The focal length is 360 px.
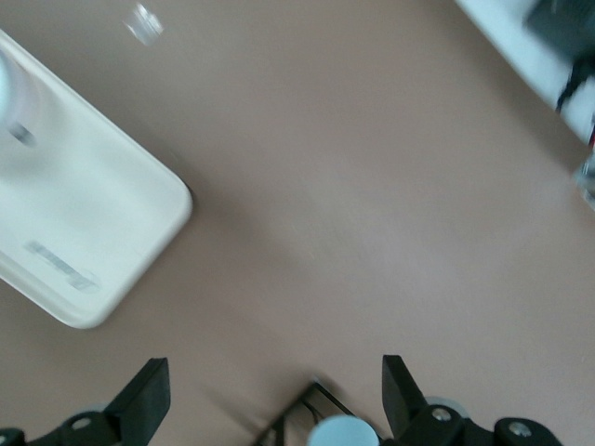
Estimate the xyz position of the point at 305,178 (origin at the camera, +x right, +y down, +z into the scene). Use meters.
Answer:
(0.006, -0.057, 0.427)

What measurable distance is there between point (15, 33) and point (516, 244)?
63.1 cm

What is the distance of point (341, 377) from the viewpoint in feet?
1.495

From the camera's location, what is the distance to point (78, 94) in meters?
0.404

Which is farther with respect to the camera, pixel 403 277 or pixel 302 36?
pixel 403 277

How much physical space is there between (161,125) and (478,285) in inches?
16.95

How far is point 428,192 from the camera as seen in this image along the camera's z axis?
436 mm

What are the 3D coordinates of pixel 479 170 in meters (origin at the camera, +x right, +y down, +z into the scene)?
(0.217, -0.069, 0.436)

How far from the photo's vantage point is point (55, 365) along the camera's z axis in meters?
0.435

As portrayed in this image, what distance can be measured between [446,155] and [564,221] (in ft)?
0.575

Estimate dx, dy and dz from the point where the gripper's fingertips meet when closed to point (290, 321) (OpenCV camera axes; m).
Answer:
(-0.002, 0.055, 0.281)

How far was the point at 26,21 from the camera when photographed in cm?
39.3

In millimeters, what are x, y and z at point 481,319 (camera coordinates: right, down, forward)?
(230, 118, 456)

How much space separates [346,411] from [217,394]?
16.5cm

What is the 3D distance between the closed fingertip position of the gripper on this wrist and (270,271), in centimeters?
27.5

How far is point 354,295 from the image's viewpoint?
1.461ft

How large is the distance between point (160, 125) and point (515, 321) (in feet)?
1.641

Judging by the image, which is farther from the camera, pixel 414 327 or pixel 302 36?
pixel 414 327

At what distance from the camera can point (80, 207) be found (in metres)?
0.417

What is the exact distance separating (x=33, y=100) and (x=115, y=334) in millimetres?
285

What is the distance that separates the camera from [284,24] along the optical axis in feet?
1.335

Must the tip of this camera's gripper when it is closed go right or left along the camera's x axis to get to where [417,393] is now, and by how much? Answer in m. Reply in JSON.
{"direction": "right", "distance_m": 0.049}

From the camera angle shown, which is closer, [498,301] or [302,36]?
[302,36]

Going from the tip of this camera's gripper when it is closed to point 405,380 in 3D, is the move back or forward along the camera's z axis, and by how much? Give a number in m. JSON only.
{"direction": "back", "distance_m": 0.038}

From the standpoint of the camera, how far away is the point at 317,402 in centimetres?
45.3
